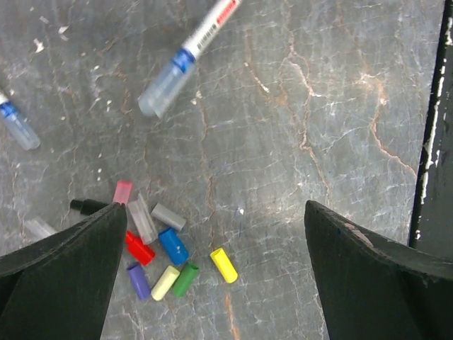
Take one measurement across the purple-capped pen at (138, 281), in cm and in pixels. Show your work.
Actual span ≈ 3.2 cm
Edges: (132, 264), (145, 297)
Apparent span = √((145 - 132)² + (297 - 264)²) = 35 px
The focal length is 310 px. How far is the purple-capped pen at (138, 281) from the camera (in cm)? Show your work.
Depth = focal length · actual span / apparent span = 310 · 3.2 / 35 = 28.3 cm
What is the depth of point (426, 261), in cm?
8.0
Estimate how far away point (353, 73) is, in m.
0.271
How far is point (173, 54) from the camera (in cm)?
26.5
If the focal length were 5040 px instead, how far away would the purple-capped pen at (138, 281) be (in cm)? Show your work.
Depth = focal length · actual span / apparent span = 5040 · 3.2 / 35 = 460.8 cm
